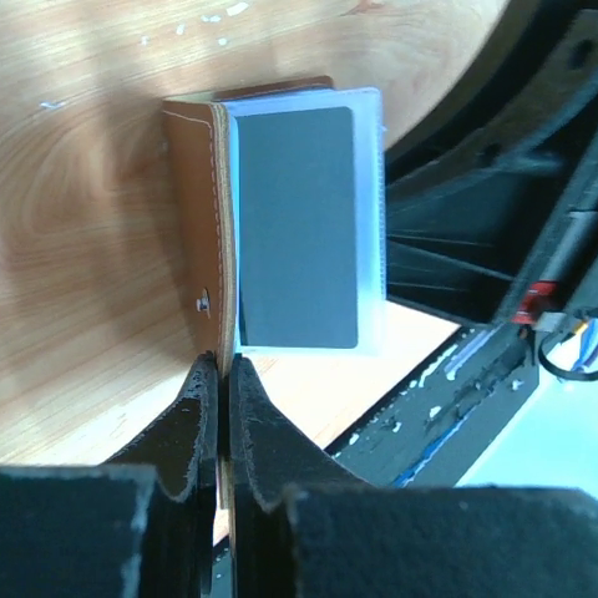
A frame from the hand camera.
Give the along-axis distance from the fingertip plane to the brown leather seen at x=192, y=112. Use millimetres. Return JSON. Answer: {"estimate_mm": 62}
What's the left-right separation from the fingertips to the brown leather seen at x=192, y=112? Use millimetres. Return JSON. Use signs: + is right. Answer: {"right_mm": -10}
